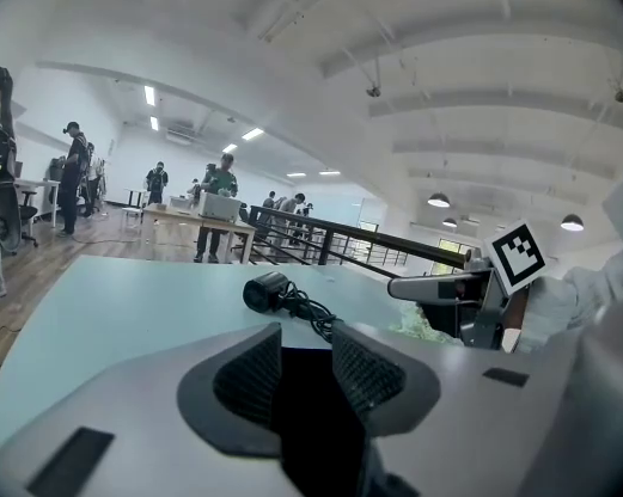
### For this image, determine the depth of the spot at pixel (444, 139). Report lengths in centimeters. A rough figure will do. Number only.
321

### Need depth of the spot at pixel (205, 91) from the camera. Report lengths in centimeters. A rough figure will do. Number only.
147

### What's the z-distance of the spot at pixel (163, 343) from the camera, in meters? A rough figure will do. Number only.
0.20

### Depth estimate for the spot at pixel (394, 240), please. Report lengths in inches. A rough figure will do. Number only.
41

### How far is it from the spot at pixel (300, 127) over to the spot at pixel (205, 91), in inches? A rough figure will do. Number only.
58

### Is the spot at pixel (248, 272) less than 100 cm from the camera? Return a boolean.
True

